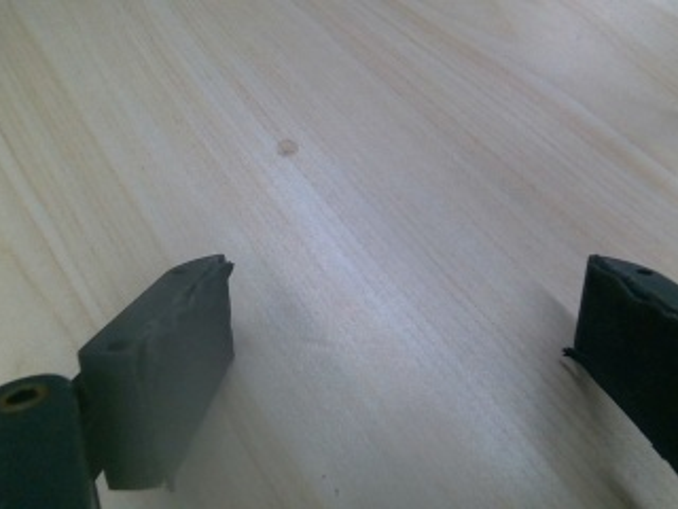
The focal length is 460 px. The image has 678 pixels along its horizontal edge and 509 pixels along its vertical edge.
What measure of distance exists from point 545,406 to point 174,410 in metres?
0.074

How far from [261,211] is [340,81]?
2.09 inches

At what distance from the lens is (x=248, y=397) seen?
3.95 inches

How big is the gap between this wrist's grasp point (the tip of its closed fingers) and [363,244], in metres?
0.013

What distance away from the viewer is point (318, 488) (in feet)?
0.298

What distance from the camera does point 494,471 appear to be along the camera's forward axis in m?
0.090

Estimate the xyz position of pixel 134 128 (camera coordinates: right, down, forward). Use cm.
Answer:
(-6.1, -3.8, 14.1)

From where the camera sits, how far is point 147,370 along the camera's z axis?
6.3cm

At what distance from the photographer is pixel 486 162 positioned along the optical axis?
0.128 m

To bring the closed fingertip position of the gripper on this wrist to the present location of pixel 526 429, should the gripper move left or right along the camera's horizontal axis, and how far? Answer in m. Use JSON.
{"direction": "right", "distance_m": 0.024}

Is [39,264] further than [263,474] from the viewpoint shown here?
Yes

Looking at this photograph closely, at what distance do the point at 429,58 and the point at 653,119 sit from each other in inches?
2.81

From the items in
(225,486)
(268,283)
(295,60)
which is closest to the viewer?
(225,486)

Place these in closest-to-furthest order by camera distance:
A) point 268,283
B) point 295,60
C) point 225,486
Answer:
point 225,486 → point 268,283 → point 295,60

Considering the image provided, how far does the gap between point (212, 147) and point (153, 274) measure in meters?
0.042

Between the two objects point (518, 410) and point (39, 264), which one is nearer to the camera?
point (518, 410)

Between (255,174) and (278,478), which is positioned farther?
(255,174)

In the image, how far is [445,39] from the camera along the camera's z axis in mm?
154

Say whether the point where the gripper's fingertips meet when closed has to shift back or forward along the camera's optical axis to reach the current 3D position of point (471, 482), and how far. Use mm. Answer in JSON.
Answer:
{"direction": "back", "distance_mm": 22}

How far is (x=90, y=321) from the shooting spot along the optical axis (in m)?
0.111

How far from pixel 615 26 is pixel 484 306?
4.72 inches

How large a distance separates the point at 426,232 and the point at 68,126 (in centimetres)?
11.2

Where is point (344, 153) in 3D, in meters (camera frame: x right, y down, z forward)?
(0.002, -0.029, 0.132)

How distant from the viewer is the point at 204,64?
0.504ft

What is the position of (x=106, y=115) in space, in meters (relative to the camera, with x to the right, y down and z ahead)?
(-0.071, -0.043, 0.145)

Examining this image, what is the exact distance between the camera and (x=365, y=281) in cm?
11.2

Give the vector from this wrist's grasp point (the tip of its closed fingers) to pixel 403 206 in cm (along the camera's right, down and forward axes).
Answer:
(0.2, -1.9, 1.1)
